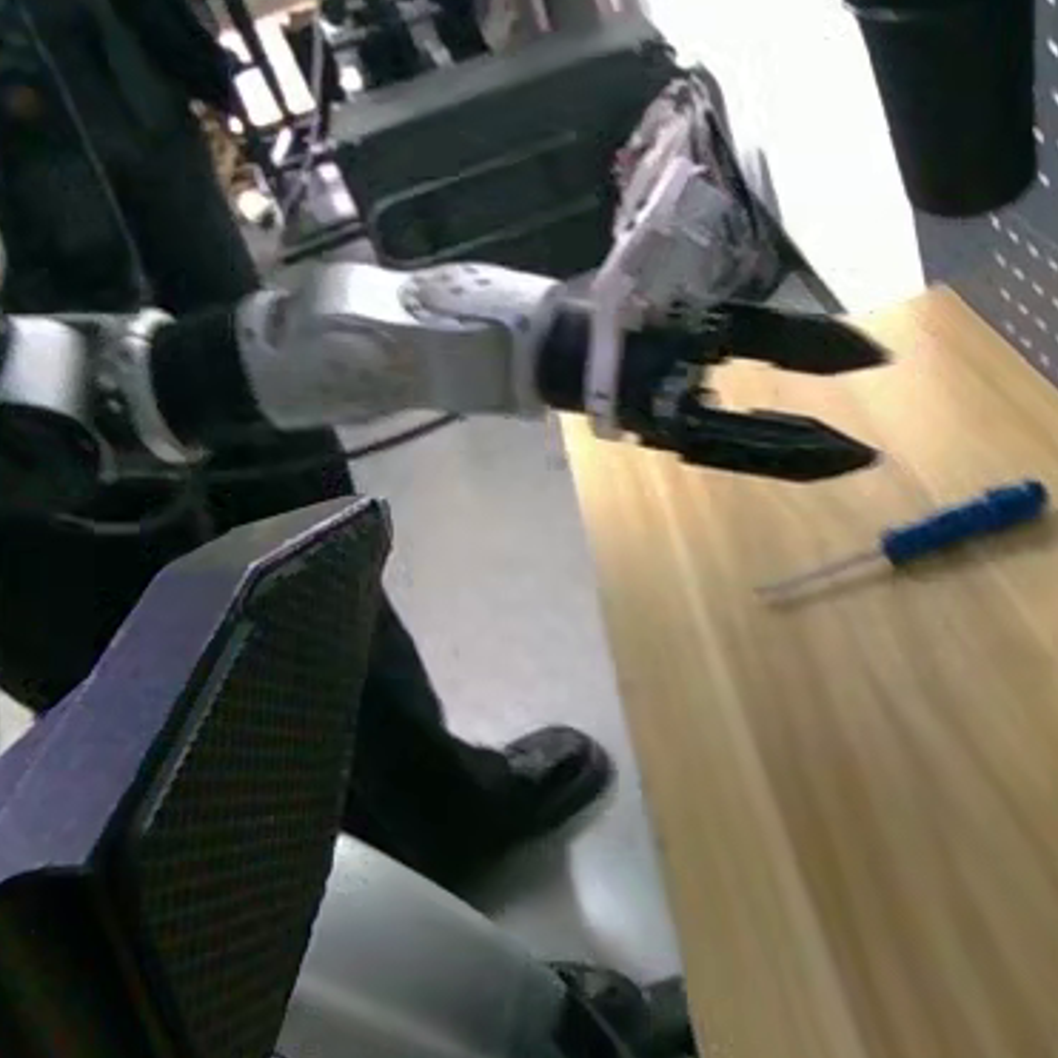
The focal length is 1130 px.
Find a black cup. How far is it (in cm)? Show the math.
Position in the image: (951, 38)
Edge pixels: (874, 72), (1033, 72)
Span in pixels = 1033 - 874 = 159 px
True span ~ 6.1 cm
Depth = focal length * true span / span in pixels = 1130 * 6.1 / 159 = 43.4 cm
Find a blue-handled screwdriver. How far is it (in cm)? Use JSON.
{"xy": [1013, 506], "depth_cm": 54.9}
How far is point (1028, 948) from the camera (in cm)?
37.2
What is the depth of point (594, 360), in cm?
46.6
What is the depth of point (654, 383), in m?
0.466
